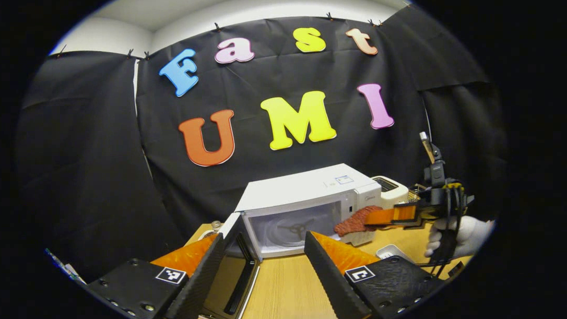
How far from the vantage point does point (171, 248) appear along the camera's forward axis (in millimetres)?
666

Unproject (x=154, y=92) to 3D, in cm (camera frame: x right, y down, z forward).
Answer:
(-72.5, -45.0, 67.5)

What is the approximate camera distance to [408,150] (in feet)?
2.649

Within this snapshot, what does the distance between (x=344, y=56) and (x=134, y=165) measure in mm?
1349

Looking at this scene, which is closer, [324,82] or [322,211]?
[322,211]

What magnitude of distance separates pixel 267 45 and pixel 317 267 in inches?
41.16

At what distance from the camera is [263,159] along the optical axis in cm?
80.1

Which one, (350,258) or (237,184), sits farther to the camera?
(237,184)

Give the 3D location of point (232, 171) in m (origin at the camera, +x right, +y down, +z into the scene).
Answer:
(-0.248, 0.066, 0.778)

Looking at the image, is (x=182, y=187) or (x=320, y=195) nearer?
(x=320, y=195)

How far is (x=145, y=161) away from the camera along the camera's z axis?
66.0cm

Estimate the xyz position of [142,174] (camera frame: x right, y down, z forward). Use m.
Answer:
(-0.722, 0.085, 0.634)

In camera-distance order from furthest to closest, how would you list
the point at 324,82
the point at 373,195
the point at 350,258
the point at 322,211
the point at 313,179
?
1. the point at 324,82
2. the point at 322,211
3. the point at 313,179
4. the point at 373,195
5. the point at 350,258

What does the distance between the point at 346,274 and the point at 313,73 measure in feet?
3.085

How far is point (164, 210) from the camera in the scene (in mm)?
705

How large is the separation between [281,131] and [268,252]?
1.978ft

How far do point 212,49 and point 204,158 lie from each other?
0.726m

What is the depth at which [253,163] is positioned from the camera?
0.794 m

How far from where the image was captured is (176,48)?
0.656 m

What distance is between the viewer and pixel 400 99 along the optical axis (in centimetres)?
76.6

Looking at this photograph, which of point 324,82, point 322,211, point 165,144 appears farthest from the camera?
point 324,82

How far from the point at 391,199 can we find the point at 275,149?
56.7cm

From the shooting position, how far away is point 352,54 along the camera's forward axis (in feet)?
2.492
